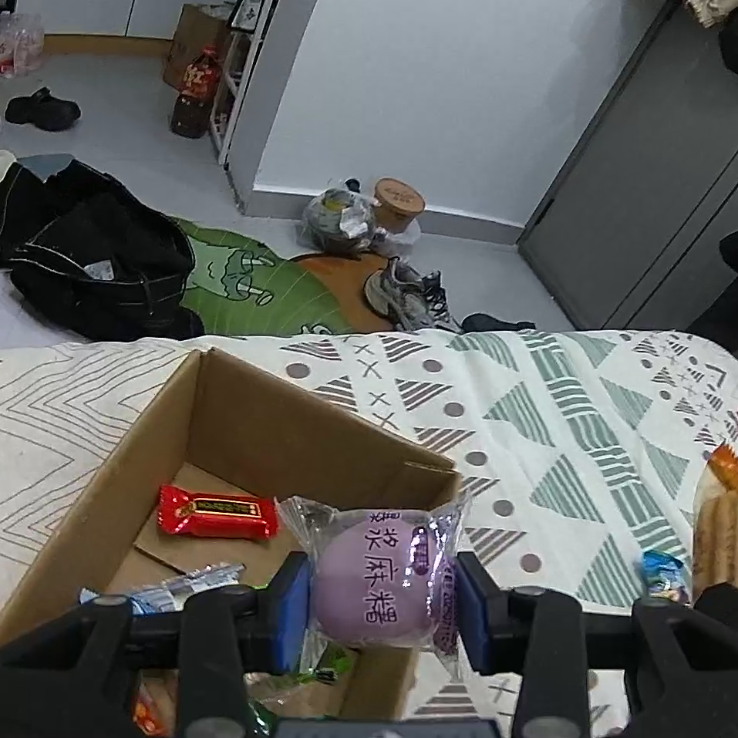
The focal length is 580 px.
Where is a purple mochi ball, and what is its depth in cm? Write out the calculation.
Location: (374, 573)
Edges: (373, 643), (376, 512)
Size in the image = √((376 − 373)² + (643 − 512)²) = 131 px
Actual size ≈ 3.2 cm
Distance = focal length × actual size ÷ size in the image = 580 × 3.2 ÷ 131 = 14.2 cm
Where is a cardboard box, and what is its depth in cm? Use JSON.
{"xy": [228, 426], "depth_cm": 31.4}
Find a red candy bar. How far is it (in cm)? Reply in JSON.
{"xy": [194, 513], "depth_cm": 30.2}
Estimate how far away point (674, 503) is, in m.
0.495
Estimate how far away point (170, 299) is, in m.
0.917
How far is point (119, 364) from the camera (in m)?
0.355
